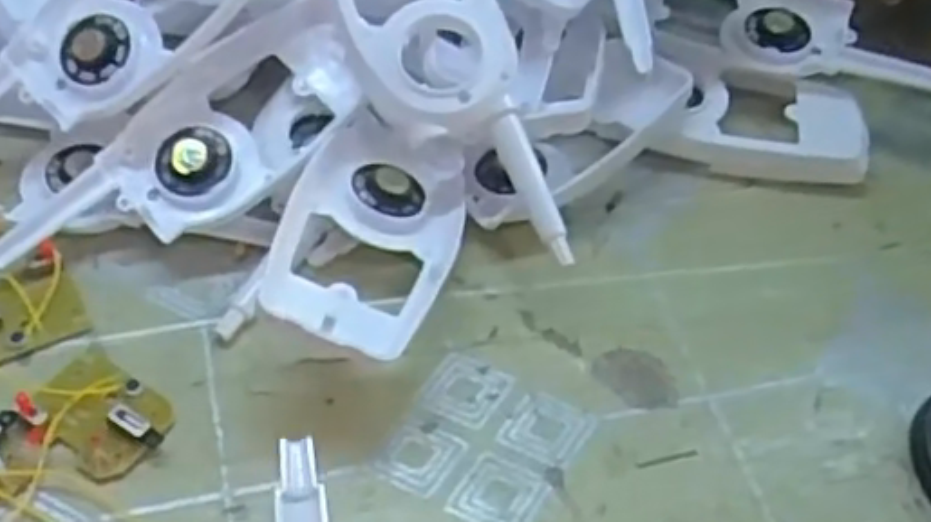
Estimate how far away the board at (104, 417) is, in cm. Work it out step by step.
Endpoints: (62, 368), (142, 459)
True size ≈ 3.9 cm
Size in the image = sqrt((142 - 62)^2 + (459 - 368)^2) = 121 px
Focal length ≈ 1050 px
Distance from the camera = focal length * true size / size in the image = 1050 * 3.9 / 121 = 33.8 cm
